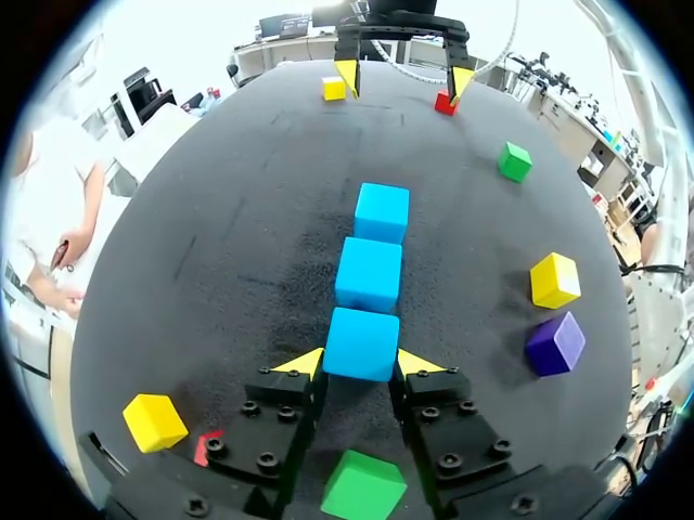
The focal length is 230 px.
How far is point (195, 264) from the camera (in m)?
0.143
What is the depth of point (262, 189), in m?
0.178
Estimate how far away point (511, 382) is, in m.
0.109
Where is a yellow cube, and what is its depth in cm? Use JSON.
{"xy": [545, 284], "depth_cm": 12.2}
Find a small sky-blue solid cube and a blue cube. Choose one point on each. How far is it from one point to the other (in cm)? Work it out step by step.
Small sky-blue solid cube: pixel (382, 216), depth ≈ 12.7 cm
Blue cube: pixel (362, 338), depth ≈ 9.1 cm
Offset across the image ≈ 5.9 cm
Depth offset = 12.7 - 9.1 = 3.6 cm
Total distance = √(offset across the image² + depth offset²) = √(5.9² + 3.6²) = 6.9 cm
